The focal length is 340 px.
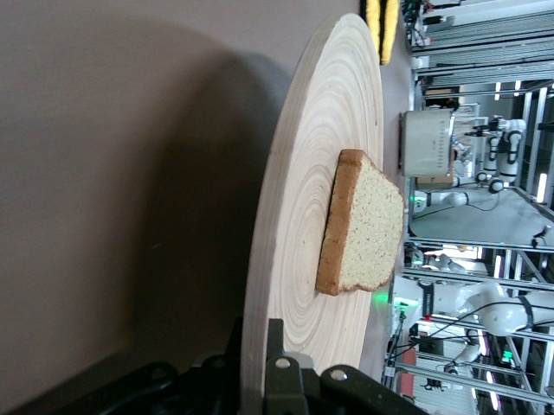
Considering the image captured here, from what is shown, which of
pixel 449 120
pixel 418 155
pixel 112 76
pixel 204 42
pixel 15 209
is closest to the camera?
pixel 15 209

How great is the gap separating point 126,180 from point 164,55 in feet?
0.18

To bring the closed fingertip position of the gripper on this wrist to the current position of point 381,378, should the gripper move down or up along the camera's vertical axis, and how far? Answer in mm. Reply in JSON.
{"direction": "down", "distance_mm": 486}

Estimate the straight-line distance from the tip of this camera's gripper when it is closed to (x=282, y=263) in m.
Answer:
0.04

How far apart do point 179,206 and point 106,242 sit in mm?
40

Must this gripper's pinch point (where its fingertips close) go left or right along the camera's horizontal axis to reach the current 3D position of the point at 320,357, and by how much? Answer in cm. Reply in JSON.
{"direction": "right", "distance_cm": 4.2}

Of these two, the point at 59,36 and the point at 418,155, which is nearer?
the point at 59,36

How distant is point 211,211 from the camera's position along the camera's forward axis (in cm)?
17.7

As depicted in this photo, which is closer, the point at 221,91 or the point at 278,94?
the point at 221,91

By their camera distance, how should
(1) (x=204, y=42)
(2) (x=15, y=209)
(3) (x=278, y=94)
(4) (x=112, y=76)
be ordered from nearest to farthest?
(2) (x=15, y=209)
(4) (x=112, y=76)
(1) (x=204, y=42)
(3) (x=278, y=94)

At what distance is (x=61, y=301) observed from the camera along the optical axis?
104mm

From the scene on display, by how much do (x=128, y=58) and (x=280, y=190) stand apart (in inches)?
3.06

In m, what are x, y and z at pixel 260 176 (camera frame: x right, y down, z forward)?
(-0.013, -0.023, 0.228)

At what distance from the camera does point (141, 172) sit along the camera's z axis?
132 mm

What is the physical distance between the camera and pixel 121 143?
0.402ft

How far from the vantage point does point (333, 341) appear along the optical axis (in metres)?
0.28

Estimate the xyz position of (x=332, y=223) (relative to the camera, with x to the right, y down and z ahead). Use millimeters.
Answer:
(39, 9, 247)

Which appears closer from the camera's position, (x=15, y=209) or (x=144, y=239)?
(x=15, y=209)

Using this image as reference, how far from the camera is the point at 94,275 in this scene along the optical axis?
0.12 meters

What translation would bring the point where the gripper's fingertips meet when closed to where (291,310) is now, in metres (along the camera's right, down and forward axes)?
(0.017, -0.001, 0.040)

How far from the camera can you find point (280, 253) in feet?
0.60

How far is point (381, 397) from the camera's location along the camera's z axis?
0.321 feet

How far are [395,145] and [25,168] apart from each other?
3.839ft

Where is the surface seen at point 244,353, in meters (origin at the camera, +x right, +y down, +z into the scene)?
(-0.011, 0.044, 0.103)

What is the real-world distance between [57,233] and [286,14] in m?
0.23

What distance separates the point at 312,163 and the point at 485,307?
113.9cm

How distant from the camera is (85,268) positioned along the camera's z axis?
0.366ft
